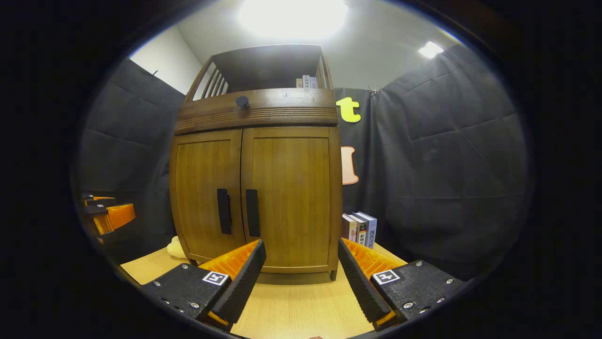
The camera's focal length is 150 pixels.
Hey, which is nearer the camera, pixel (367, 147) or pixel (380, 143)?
pixel (380, 143)

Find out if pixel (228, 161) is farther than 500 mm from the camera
No.

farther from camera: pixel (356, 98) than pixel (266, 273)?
Yes.

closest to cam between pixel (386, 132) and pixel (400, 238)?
pixel (400, 238)

